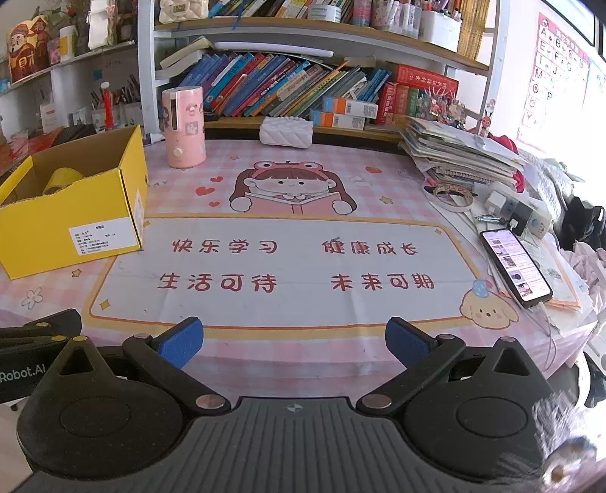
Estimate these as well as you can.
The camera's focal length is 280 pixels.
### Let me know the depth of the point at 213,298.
Estimated at 0.291 m.

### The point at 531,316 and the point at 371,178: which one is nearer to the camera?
I'd say the point at 531,316.

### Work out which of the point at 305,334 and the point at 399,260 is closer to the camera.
The point at 305,334 is in front.

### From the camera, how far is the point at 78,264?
About 0.304 m from the camera.

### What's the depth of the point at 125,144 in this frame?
It's 0.414 m away.

